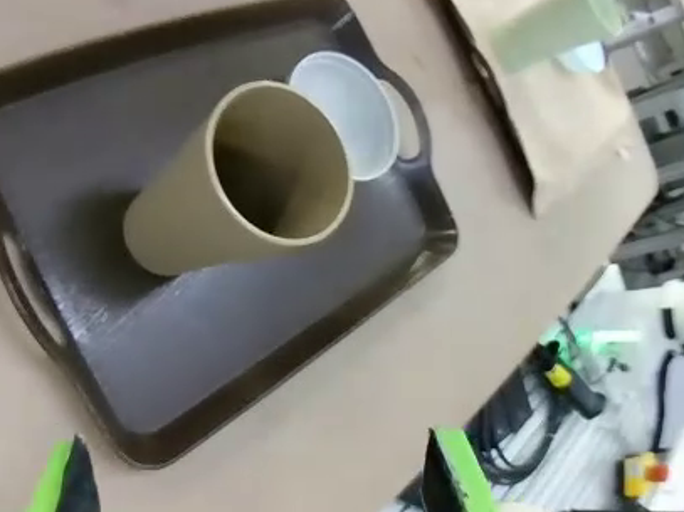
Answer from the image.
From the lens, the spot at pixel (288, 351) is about 46.4 centimetres away.
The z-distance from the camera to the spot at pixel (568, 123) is 83.2 centimetres.
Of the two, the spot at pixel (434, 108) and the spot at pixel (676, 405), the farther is the spot at pixel (676, 405).
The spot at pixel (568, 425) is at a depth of 96.5 centimetres.
